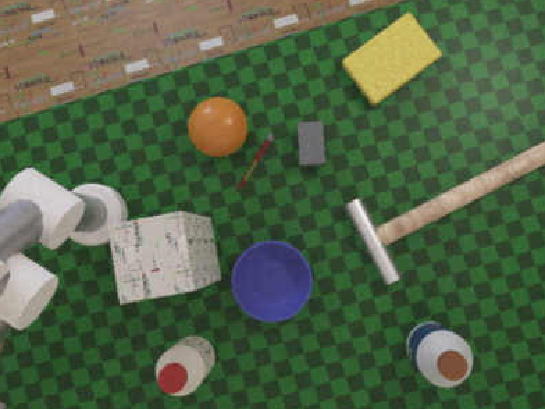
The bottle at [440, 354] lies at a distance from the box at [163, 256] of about 31.4 cm.
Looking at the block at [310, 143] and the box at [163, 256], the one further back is the block.
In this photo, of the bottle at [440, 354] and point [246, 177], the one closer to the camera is the bottle at [440, 354].
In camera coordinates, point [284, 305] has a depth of 88.6 cm.
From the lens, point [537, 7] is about 89.8 cm away.
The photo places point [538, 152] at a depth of 86.5 cm.
